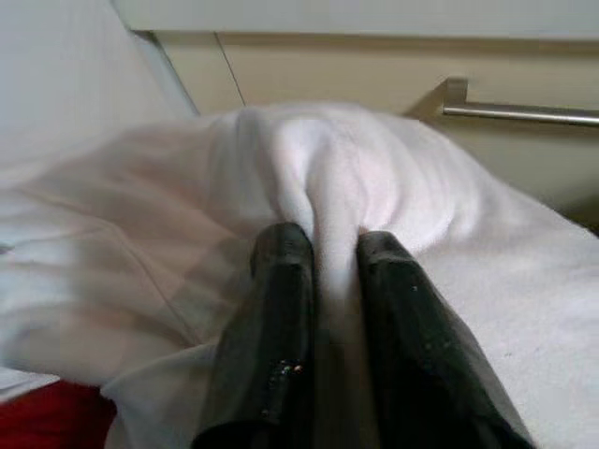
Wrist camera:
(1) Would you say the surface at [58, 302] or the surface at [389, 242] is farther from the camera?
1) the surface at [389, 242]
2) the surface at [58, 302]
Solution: 2
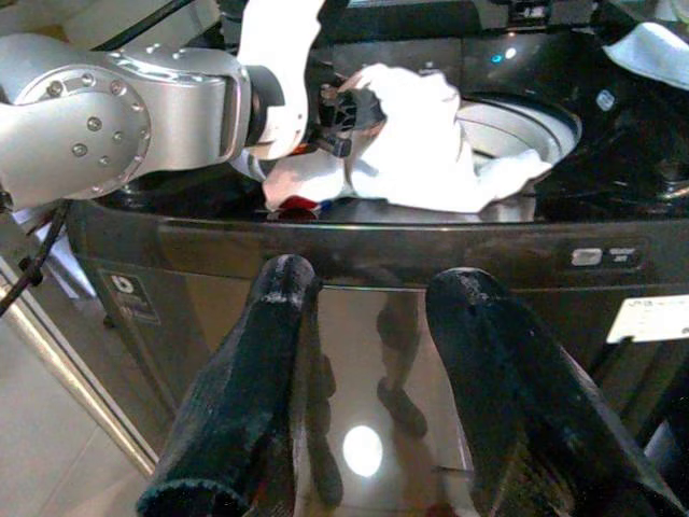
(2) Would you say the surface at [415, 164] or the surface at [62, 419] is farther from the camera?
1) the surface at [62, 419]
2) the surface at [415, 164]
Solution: 1
